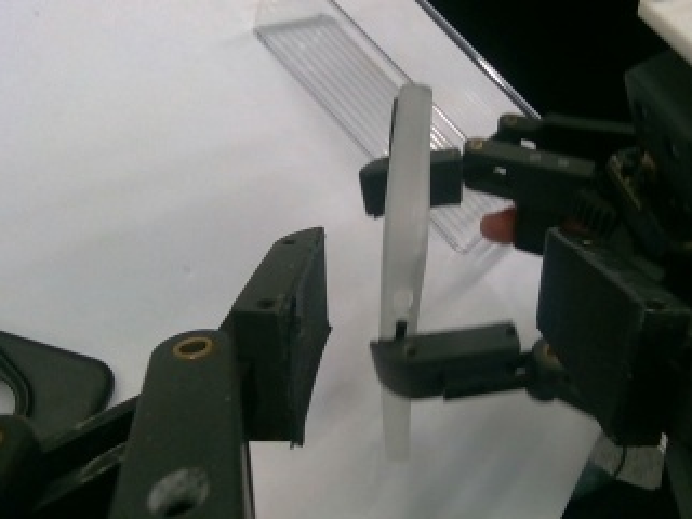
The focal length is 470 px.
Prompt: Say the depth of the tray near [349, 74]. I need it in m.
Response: The tray near [349, 74] sits about 0.402 m away.

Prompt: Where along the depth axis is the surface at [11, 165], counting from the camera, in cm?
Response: It's roughly 25.6 cm from the lens.

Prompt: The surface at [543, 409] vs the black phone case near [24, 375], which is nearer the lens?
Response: The black phone case near [24, 375] is nearer the lens.

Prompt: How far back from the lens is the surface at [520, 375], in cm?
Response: It's 12.4 cm away.

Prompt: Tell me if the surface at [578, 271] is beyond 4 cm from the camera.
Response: yep

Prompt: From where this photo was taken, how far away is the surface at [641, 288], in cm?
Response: The camera is 6.7 cm from the surface at [641, 288].

